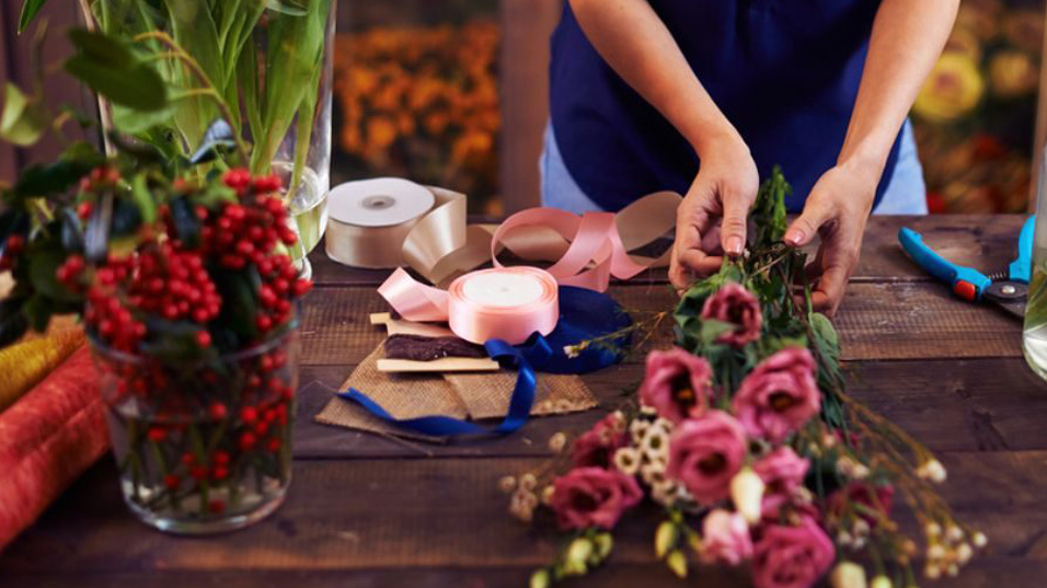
The bigger of the two, the pink satin ribbon roll at (481, 302) or the burlap mat at (446, 396), is the burlap mat.
